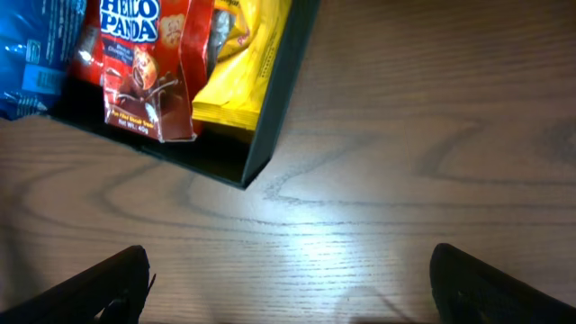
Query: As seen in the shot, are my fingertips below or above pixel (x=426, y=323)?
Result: above
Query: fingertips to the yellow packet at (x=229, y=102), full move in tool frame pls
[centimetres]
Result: left by 3.7 centimeters, then up by 2.7 centimeters, then forward by 11.7 centimeters
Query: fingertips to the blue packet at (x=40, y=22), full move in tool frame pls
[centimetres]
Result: left by 15.3 centimeters, then up by 7.4 centimeters, then forward by 12.7 centimeters
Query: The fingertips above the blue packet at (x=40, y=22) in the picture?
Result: no
